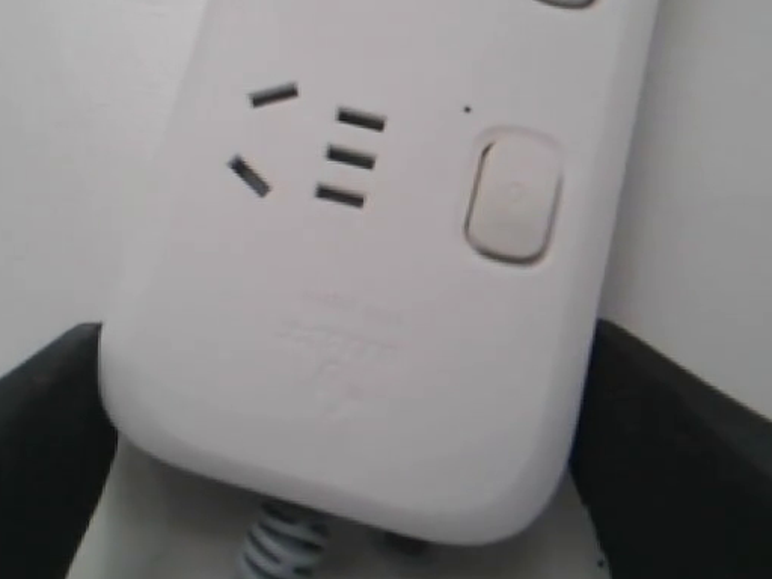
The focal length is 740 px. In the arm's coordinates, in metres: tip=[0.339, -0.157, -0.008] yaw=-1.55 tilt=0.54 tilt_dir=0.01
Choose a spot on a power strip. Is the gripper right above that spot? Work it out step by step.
Power strip: pixel (350, 324)
Going straight down, the gripper lands at: (346, 405)
Gap right in the picture: about 0.000 m
Gap up in the picture: about 0.012 m
Picture right, in the arm's axes = (cos(yaw), sin(yaw)) = (cos(-1.55), sin(-1.55)) = (0.021, -1.000)
Picture up, in the arm's axes = (-sin(yaw), cos(yaw)) = (1.000, 0.021)
Move = gap right * picture right + gap up * picture up = 0.000 * (0.021, -1.000) + 0.012 * (1.000, 0.021) = (0.012, 0.000) m
Target = tip + move = (0.339, -0.157) + (0.012, 0.000) = (0.351, -0.157) m
Length of the move = sqrt(0.012^2 + 0.000^2) = 0.012 m
Lined up (within 0.02 m)? 0.012 < 0.02, so yes
